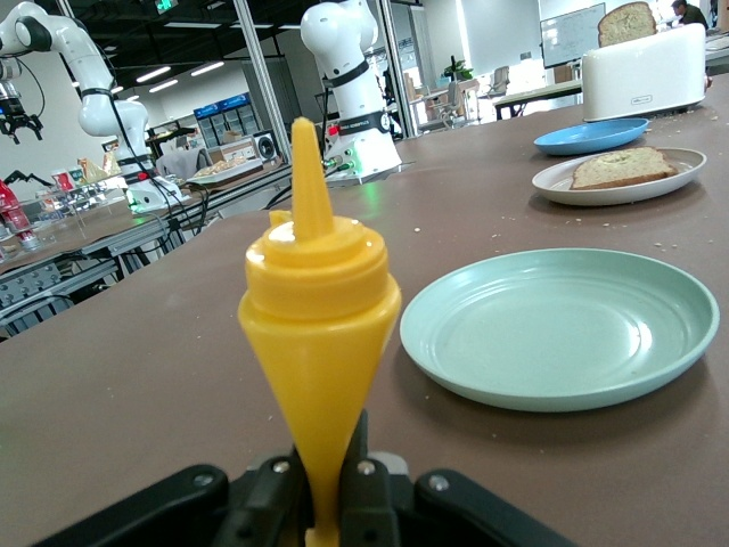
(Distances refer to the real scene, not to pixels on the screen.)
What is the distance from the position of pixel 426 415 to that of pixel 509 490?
0.07 m

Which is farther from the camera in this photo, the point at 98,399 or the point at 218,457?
the point at 98,399

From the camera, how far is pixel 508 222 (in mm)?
554

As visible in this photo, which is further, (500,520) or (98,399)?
(98,399)

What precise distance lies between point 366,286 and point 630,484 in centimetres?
17.5

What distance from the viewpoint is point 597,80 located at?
0.96 metres

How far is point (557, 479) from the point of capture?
0.21 meters

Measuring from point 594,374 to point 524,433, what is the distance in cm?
6.0

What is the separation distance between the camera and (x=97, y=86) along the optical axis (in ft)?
5.04

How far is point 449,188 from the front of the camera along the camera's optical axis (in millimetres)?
797

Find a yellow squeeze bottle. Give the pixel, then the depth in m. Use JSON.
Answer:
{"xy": [318, 307], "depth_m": 0.100}

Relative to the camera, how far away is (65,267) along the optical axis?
4.404 ft

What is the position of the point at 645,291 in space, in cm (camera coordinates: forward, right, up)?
(31.4, 20.0, -1.1)

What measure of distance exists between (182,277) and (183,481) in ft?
2.04

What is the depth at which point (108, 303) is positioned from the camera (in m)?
0.65

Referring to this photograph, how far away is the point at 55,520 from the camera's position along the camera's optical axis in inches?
10.36

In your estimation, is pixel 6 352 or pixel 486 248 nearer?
pixel 486 248

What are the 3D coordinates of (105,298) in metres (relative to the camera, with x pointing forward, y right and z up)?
(0.678, -0.406, -0.035)
